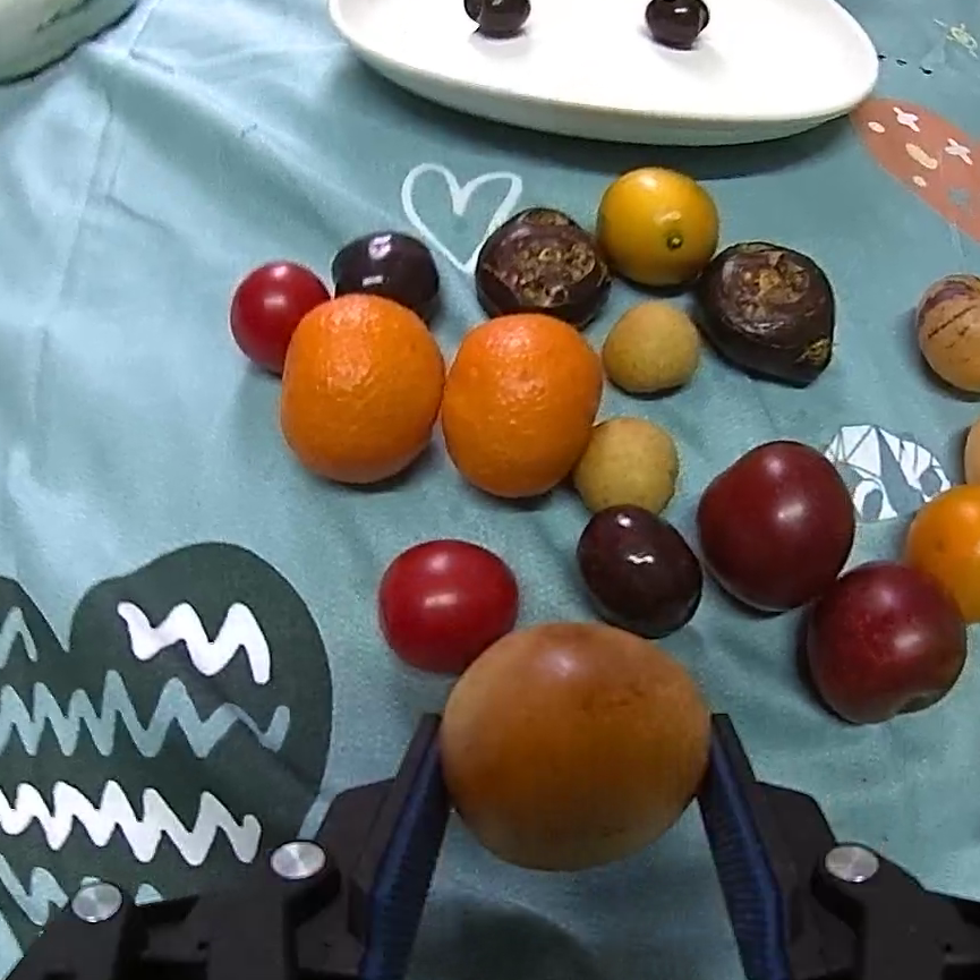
Please check if the brown-orange fruit's width goes beyond 2 centimetres.
Answer: Yep.
Of the two, the cloth and the brown-orange fruit, which one is farther back?
Answer: The cloth.
Checking: how far is the white plate from my camera right now? In centimetres, please.
Answer: ~19.2 centimetres.
